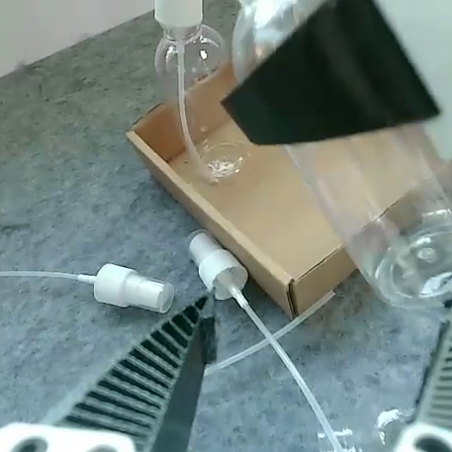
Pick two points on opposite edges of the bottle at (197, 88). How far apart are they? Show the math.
True span ≈ 3.4 cm
Edge pixels: (163, 96), (223, 83)
Span in the image = √((223 − 163)² + (96 − 83)²) = 61 px
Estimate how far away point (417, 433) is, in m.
0.073
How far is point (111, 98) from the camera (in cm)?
37.0
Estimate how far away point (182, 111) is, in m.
0.252
